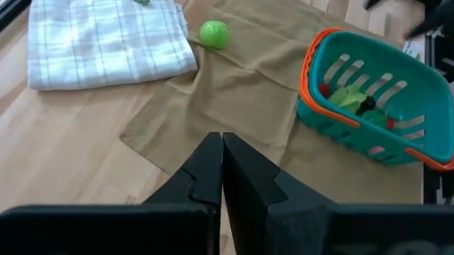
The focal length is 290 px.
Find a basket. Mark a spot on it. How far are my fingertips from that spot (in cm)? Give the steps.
Where the fingertips would meet: pixel (226, 147), depth: about 11.0 cm
Basket: pixel (350, 59), depth: about 48.9 cm
Forward = object depth - fingertip depth = 48.9 - 11.0 = 37.9 cm
Right of the fingertips: about 24.5 cm
Down from the fingertips: about -8.3 cm
Distance = sqrt(forward^2 + right^2 + down^2) = sqrt(37.9^2 + 24.5^2 + (-8.3)^2) = 45.9 cm
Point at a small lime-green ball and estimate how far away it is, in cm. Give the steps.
Location: (214, 32)
Opposite edges: (199, 35), (228, 35)
Span in the image = 228 - 199 = 29 px
True span: about 5.1 cm
Distance from the camera = focal length * true span / span in the image = 290 * 5.1 / 29 = 51.0 cm
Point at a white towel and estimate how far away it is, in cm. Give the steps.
Location: (105, 41)
Opposite edges: (28, 35), (186, 35)
Span in the image = 186 - 28 = 158 px
True span: about 24.5 cm
Distance from the camera = focal length * true span / span in the image = 290 * 24.5 / 158 = 45.0 cm
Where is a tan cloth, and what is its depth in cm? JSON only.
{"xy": [236, 98], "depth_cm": 47.9}
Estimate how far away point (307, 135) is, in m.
0.469
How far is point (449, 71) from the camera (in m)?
0.799
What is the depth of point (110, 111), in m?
0.432
